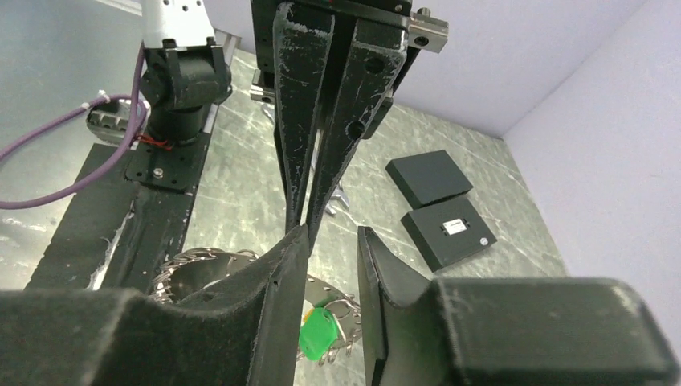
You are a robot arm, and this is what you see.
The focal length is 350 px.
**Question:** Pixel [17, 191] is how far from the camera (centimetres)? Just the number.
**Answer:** 36.1

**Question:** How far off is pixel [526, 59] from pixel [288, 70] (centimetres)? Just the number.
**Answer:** 79.3

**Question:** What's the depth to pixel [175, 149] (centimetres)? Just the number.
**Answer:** 46.5

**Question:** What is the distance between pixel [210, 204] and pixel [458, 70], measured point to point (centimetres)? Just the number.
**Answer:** 60.8

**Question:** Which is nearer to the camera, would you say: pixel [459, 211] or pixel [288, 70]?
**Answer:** pixel [288, 70]

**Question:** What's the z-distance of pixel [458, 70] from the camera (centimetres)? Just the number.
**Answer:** 77.4

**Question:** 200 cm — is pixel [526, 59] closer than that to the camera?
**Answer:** Yes.

